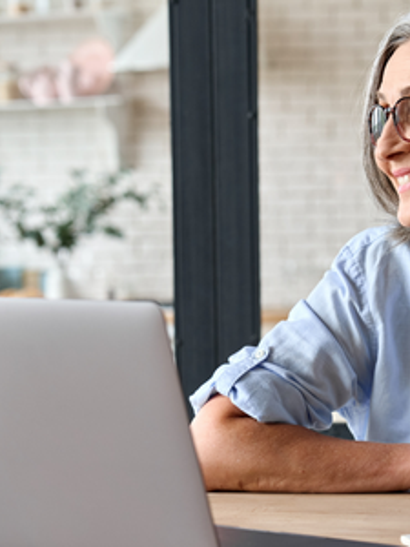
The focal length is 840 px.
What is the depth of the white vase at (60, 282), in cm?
473.8
